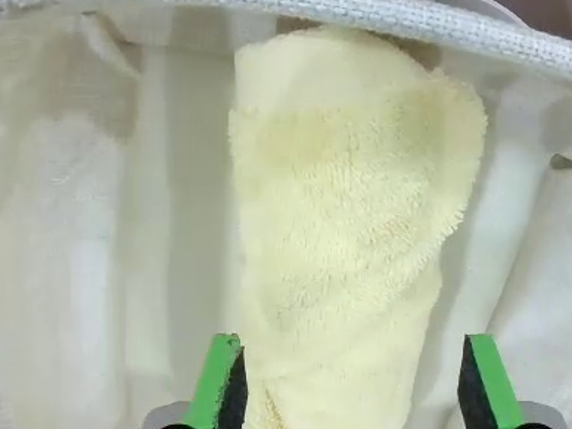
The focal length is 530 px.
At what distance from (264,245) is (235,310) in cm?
10.4

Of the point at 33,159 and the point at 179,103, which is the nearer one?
the point at 33,159

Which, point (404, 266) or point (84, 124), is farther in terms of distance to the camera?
point (84, 124)

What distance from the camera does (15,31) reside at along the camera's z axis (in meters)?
0.108

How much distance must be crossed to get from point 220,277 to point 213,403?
12.3cm

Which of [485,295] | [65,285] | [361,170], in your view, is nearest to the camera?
[361,170]

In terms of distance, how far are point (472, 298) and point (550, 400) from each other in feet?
0.202

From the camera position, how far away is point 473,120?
5.39 inches

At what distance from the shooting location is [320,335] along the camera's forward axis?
0.157m

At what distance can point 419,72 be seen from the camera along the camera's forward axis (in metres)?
0.125

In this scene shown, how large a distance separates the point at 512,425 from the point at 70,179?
16.6cm

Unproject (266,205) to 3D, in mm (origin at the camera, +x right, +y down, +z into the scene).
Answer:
(-5, -2, 143)

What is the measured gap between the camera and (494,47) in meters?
0.087

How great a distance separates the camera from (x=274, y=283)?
0.499 feet

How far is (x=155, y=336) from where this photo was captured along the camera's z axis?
0.821 feet

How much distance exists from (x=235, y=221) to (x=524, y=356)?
0.146 m

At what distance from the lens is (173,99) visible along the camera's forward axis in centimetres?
20.7

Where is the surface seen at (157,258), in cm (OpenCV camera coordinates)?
(-5.8, 1.9, 23.4)

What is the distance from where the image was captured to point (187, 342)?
25.2cm

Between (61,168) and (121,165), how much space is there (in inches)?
1.30

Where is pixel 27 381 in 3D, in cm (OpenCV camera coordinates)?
(-8.7, 5.3, 15.8)

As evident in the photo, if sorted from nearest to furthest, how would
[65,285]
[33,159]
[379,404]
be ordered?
[33,159], [379,404], [65,285]
